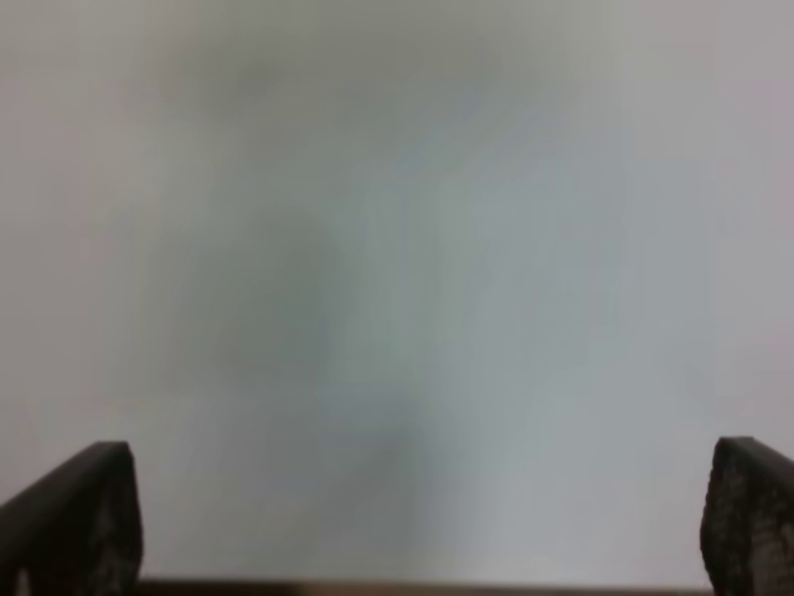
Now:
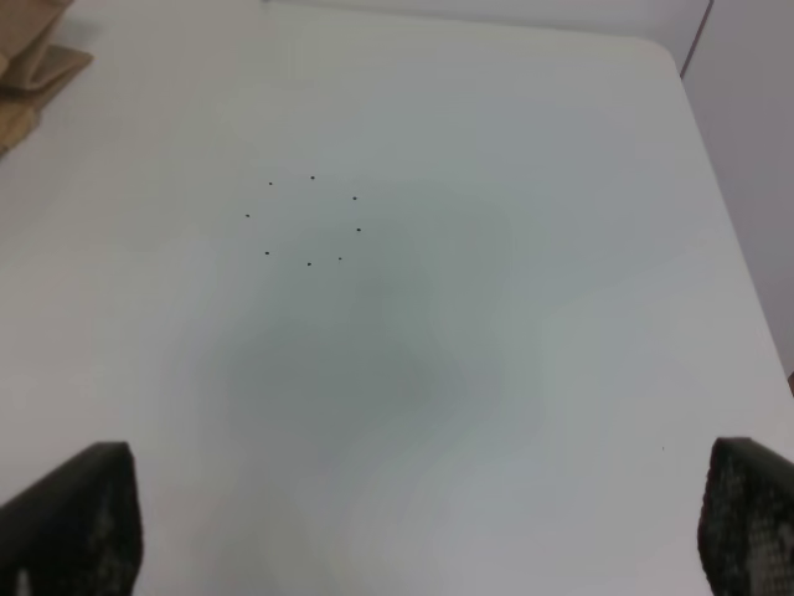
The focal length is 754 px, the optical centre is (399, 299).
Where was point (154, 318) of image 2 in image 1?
[88, 63]
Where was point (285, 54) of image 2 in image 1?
out of view
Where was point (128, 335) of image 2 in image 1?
[59, 88]
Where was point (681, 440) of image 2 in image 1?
[744, 205]
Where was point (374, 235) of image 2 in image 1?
out of view
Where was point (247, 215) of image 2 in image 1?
out of view
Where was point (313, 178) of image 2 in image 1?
out of view
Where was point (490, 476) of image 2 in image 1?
[511, 260]
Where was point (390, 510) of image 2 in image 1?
[394, 305]
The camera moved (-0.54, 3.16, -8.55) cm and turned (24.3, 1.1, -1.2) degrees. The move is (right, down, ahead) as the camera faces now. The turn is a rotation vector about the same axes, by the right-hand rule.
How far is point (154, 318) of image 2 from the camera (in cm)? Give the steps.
Same point in image 1: (88, 63)
Lens distortion: small
Without the rotation = (88, 63) rotated by (-24.3, -1.1, 1.2) degrees = (85, 384)
Shift in x = 85 - 154 = -69 px
Pixels from centre = 85 - 399 = -314 px
Depth = (focal length × move right - pixels from centre × move ahead) / shift = (754 × (-0.54) - (-314) × (-8.55)) / (-69) = (-407.16 - 2684.7) / (-69) = -3091.86 / (-69) = 44.8 cm
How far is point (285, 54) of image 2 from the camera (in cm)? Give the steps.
Same point in image 1: out of view, so can't triangulate
Estimated depth ≈ 64.9 cm
